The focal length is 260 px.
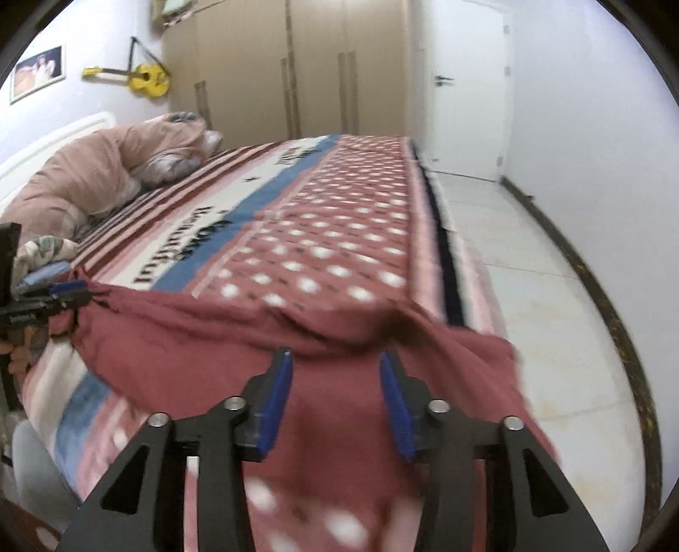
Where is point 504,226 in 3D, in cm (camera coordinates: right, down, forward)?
(116.1, -42.2, 146.1)

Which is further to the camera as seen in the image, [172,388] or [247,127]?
[247,127]

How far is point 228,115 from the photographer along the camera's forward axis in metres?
1.737

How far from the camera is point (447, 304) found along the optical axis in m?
0.259

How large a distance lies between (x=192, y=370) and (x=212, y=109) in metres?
2.408

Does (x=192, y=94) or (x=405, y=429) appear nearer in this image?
(x=405, y=429)

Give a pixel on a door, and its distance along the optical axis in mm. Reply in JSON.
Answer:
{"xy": [463, 94], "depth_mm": 1708}

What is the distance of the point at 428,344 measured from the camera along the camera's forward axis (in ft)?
0.521

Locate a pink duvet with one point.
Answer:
[98,178]

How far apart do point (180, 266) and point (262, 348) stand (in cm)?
24.8

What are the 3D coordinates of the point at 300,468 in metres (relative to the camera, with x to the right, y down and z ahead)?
(-0.021, 0.113, 0.136)

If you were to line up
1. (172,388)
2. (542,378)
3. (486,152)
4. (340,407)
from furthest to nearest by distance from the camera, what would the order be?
(486,152) → (542,378) → (172,388) → (340,407)

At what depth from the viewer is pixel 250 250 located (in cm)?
35.8

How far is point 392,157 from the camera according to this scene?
0.744 metres

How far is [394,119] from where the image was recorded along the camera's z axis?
1.614m

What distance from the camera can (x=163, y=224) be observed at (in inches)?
20.21

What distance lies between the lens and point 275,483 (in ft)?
0.434

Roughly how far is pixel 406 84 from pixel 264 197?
5.529 feet

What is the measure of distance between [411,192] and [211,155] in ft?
3.790
